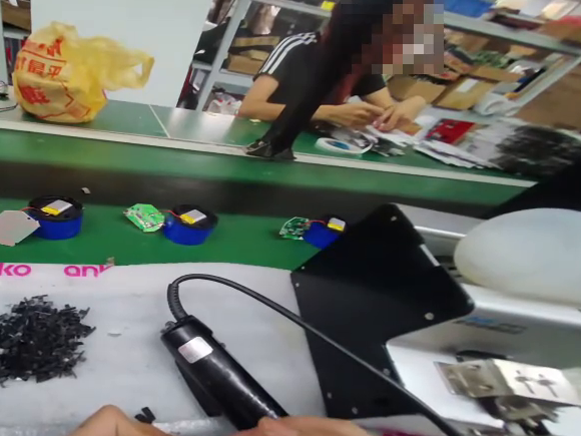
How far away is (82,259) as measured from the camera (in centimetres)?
29.0

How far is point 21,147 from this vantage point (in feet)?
1.375

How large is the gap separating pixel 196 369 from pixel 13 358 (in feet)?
0.425

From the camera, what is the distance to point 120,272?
10.59 inches

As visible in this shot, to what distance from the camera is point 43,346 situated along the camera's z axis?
165 mm

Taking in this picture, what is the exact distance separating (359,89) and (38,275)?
1239mm

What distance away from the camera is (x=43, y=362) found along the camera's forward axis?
0.157 m

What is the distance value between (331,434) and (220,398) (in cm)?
7.4

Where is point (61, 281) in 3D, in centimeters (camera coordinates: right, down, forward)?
(-19.0, 7.2, 22.7)

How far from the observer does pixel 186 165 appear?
59.2 cm

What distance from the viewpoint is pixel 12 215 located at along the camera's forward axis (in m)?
0.232

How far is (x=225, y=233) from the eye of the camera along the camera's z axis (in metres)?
0.427

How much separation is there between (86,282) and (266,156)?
0.576 metres

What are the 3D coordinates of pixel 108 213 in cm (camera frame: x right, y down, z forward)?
(-20.5, -1.5, 34.5)

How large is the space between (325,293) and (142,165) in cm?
40.6

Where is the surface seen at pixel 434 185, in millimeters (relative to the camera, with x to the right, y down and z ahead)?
(318, -97, 1070)

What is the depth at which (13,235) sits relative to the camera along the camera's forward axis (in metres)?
0.235

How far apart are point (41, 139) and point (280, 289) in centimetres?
48.8
